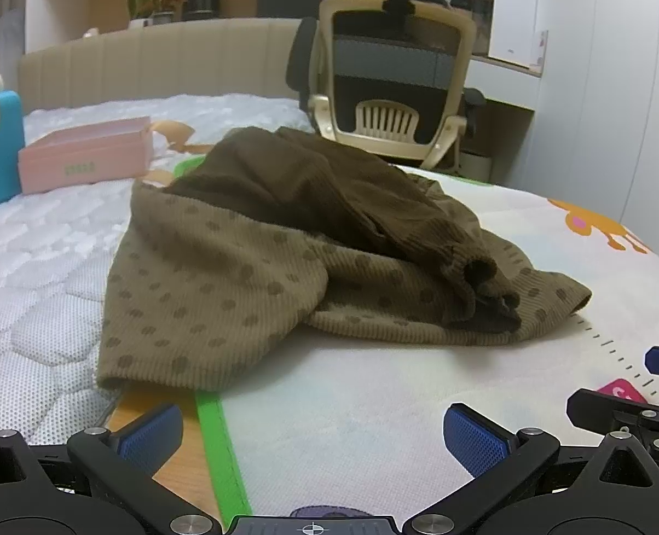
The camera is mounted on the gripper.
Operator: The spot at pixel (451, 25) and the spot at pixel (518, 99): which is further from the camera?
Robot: the spot at pixel (518, 99)
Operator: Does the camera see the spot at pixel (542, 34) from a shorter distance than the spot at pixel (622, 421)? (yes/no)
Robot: no
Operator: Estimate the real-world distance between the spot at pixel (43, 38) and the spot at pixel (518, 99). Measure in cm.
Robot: approx. 225 cm
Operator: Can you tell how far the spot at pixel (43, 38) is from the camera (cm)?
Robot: approx. 144 cm
